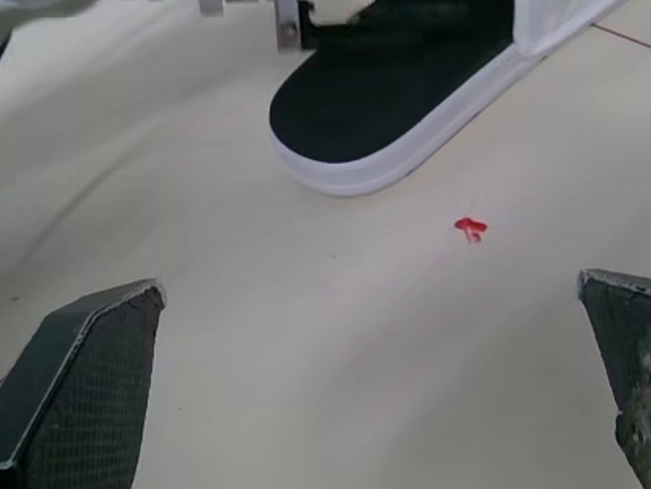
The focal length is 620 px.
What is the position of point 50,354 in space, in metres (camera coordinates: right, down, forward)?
(-0.032, 0.013, 0.071)

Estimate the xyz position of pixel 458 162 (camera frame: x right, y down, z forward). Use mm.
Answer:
(61, -37, 286)

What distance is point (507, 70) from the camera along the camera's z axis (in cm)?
28.8

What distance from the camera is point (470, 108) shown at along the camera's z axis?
28.4 cm

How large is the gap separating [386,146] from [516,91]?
0.080m

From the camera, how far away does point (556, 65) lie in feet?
0.997

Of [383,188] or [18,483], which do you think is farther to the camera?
[383,188]

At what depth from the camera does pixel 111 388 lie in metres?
0.080

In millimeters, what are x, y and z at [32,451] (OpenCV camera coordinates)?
(-29, 21, 61)

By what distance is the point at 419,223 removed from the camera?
0.891ft

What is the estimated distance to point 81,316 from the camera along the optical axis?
78 mm

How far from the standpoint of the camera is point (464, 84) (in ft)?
0.916

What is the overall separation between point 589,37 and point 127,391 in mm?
302

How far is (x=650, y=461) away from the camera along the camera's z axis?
0.266 ft

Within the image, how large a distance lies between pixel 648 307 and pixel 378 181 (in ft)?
0.661

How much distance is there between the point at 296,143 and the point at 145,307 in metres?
0.199

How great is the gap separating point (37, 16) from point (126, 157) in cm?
11.1

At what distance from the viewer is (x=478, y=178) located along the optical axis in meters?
0.278
